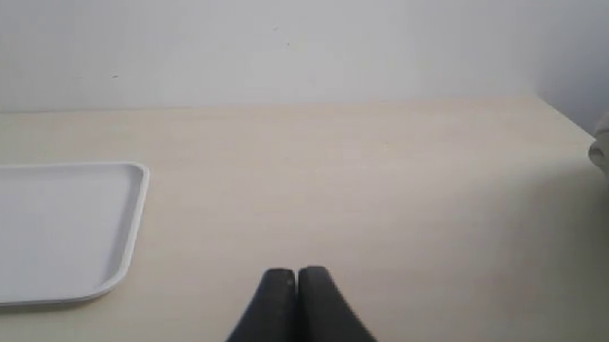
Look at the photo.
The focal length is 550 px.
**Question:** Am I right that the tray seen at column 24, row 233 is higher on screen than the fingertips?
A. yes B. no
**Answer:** A. yes

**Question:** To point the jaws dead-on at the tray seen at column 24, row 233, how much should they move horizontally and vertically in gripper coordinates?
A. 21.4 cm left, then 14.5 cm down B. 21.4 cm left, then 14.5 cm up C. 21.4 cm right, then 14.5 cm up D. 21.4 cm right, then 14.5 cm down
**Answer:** A. 21.4 cm left, then 14.5 cm down

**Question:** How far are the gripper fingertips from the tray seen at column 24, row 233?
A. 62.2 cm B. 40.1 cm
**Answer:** B. 40.1 cm

